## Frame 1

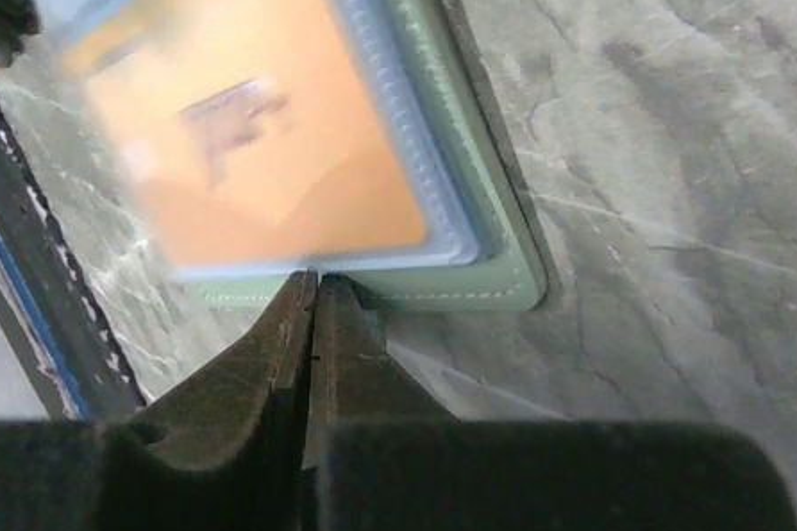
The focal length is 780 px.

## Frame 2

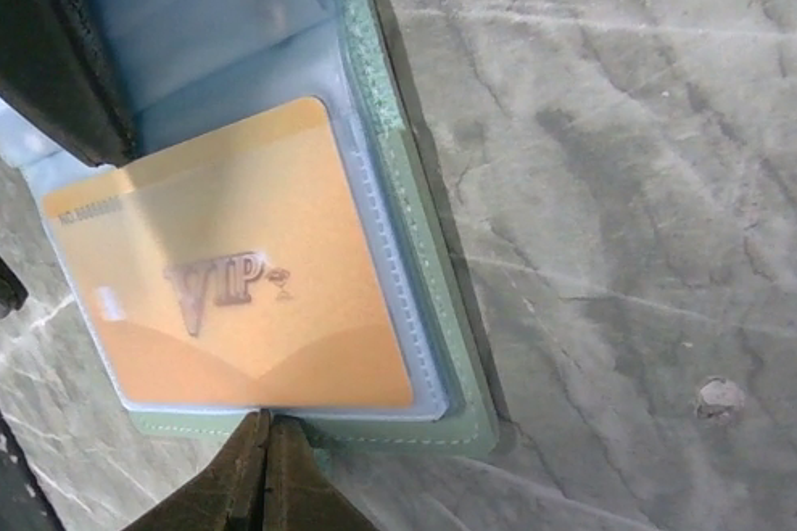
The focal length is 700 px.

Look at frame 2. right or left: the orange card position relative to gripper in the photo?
left
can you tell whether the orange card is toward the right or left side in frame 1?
left
